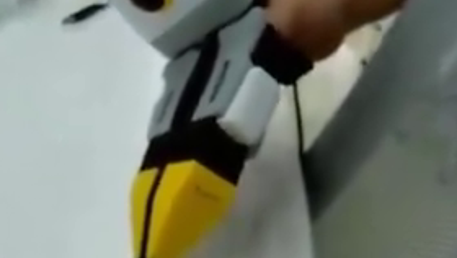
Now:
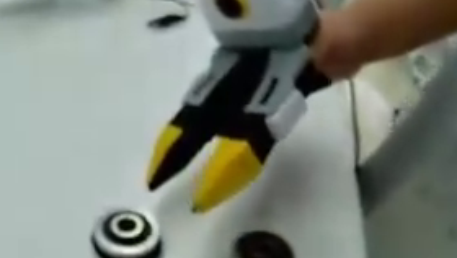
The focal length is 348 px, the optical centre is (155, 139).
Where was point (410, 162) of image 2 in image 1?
[369, 139]
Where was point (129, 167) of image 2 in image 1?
[13, 203]
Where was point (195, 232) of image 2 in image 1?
out of view
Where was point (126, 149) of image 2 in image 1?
[13, 180]
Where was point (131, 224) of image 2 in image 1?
out of view
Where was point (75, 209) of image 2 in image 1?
out of view
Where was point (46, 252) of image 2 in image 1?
out of view
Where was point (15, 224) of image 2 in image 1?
out of view
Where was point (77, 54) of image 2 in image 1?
out of view
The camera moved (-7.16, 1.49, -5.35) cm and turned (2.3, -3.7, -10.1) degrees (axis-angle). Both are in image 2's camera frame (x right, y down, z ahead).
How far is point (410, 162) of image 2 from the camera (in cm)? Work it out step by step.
Match in image 1: (369, 139)
Lens distortion: too large to triangulate
Depth ≈ 25.5 cm
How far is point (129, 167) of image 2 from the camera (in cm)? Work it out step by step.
Match in image 1: (13, 203)
Lens distortion: too large to triangulate
Depth ≈ 28.8 cm
